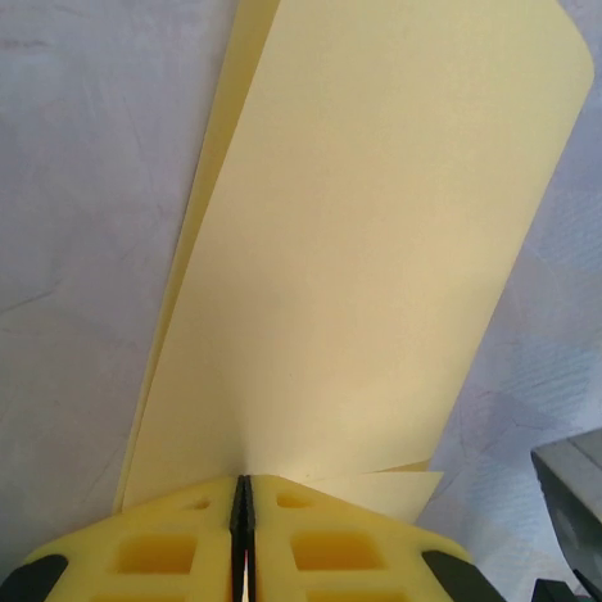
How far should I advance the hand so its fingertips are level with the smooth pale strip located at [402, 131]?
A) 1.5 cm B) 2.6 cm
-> B) 2.6 cm
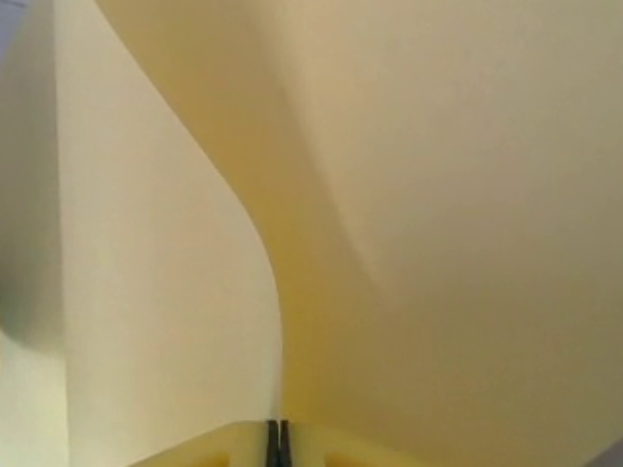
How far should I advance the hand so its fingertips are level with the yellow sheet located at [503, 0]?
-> 1.1 cm
